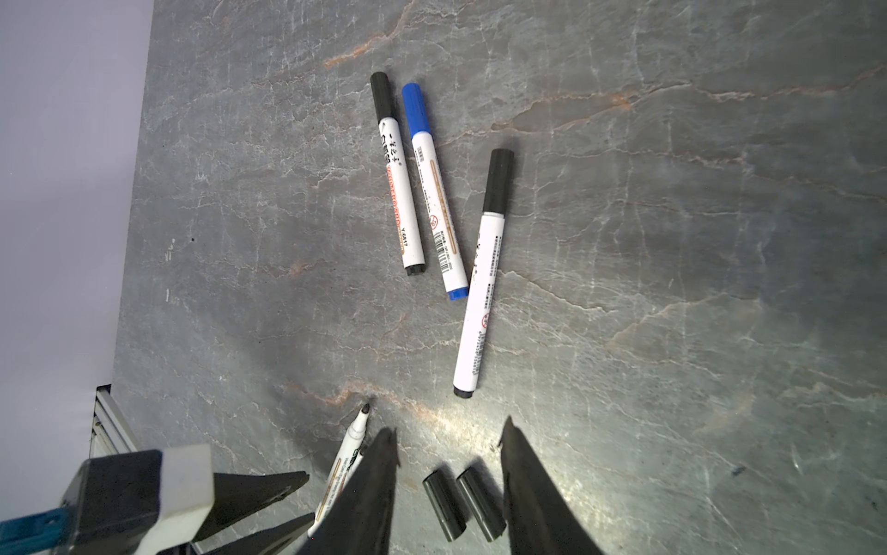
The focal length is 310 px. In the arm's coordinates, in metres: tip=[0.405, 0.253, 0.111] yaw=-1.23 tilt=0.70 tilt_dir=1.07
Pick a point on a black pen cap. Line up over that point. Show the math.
Black pen cap: at (500, 157)
Spot straight below the gripper: (528, 365)
Error right in the picture: about -0.011 m
Error up in the picture: about 0.111 m
Picture right, in the arm's axes = (cos(yaw), sin(yaw)) = (cos(-1.23), sin(-1.23)) = (0.334, -0.942)
Picture up, in the arm's axes = (-sin(yaw), cos(yaw)) = (0.942, 0.334)
Move = error right * picture right + error up * picture up = -0.011 * (0.334, -0.942) + 0.111 * (0.942, 0.334) = (0.101, 0.047) m
New position = tip + move = (0.405, 0.253) + (0.101, 0.047) = (0.506, 0.300) m
Distance to move = sqrt(0.101^2 + 0.047^2) = 0.111 m
Lined up to begin with (within 0.02 m)? 0.111 >= 0.02, so no
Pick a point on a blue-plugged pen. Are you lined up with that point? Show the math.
Blue-plugged pen: at (414, 102)
Spot straight below the gripper: (528, 365)
Error right in the picture: about -0.069 m
Error up in the picture: about 0.155 m
Picture right, in the arm's axes = (cos(yaw), sin(yaw)) = (cos(-1.23), sin(-1.23)) = (0.334, -0.942)
Picture up, in the arm's axes = (-sin(yaw), cos(yaw)) = (0.942, 0.334)
Move = error right * picture right + error up * picture up = -0.069 * (0.334, -0.942) + 0.155 * (0.942, 0.334) = (0.123, 0.117) m
New position = tip + move = (0.405, 0.253) + (0.123, 0.117) = (0.528, 0.370) m
Distance to move = sqrt(0.123^2 + 0.117^2) = 0.170 m
Lined up (within 0.02 m)? 0.170 >= 0.02, so no
